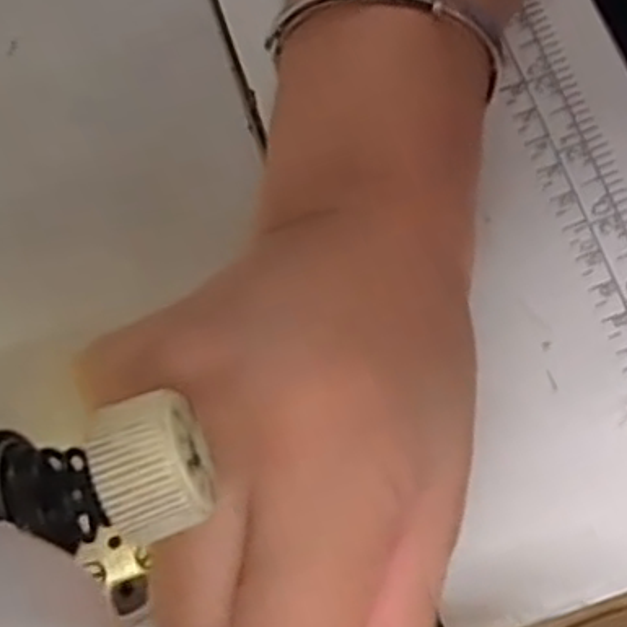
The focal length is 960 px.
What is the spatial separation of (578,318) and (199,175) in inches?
4.90

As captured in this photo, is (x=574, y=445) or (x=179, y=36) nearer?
(x=574, y=445)

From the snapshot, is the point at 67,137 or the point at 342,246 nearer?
the point at 342,246

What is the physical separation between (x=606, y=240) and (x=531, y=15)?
3.02 inches

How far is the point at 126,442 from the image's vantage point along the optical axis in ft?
0.453

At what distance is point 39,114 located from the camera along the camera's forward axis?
0.317 meters

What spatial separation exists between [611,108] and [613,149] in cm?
1.5

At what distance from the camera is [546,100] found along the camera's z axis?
0.939ft

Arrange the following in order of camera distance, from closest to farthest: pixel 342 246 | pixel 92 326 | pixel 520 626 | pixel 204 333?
pixel 204 333
pixel 342 246
pixel 520 626
pixel 92 326

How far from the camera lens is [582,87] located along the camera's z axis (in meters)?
0.287

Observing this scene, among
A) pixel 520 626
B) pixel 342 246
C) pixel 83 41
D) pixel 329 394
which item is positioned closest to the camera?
pixel 329 394

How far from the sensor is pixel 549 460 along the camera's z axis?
25.4cm

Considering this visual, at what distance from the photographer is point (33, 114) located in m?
0.318

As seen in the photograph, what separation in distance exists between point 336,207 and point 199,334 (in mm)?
55

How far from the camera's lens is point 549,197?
27.6 cm

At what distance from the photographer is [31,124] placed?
1.040ft

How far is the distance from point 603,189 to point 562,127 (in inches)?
0.92

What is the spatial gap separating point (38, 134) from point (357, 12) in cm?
12.2

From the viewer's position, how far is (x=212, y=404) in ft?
0.559

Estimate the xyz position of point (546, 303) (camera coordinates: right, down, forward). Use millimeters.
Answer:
(66, -3, 267)

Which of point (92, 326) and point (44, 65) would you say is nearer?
point (92, 326)

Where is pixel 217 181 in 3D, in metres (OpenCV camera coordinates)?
(-0.029, -0.041, 0.304)

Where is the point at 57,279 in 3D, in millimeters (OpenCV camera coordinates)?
(-73, -10, 297)
